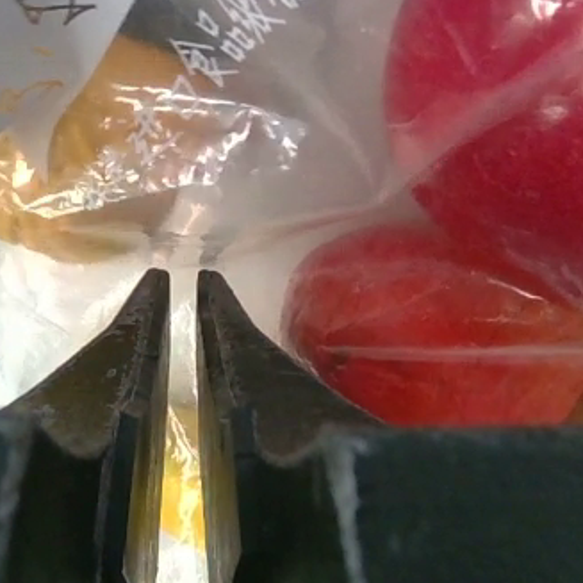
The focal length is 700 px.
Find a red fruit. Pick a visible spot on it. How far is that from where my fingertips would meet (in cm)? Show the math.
Where the fingertips would meet: pixel (180, 281), depth ≈ 14.9 cm
Red fruit: pixel (375, 291), depth ≈ 14.3 cm
Ahead = object depth − fingertip depth = 14.3 − 14.9 = -0.6 cm
Right of the fingertips ≈ 4.0 cm
Down from the fingertips ≈ 0.1 cm
Total distance = √(ahead² + right² + down²) = √((-0.6)² + 4.0² + 0.1²) = 4.0 cm
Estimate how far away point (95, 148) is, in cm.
14.7
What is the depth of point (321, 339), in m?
0.148
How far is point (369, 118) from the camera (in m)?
0.149
